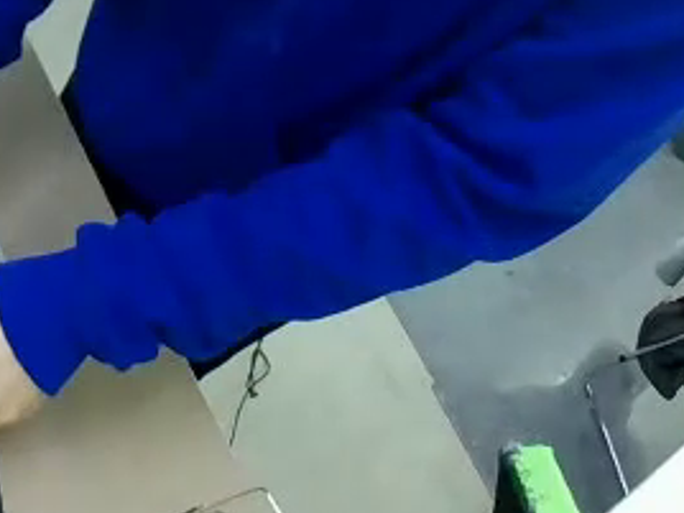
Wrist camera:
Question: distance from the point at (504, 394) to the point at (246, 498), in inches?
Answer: Estimated: 62.3 inches.

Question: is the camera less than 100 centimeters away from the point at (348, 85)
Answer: yes

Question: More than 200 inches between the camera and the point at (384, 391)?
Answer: no

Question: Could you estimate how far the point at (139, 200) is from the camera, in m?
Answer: Its depth is about 0.837 meters.

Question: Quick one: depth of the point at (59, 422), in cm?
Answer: The camera is 66.1 centimeters from the point at (59, 422).

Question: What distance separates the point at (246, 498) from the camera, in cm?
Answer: Roughly 71.5 centimeters.

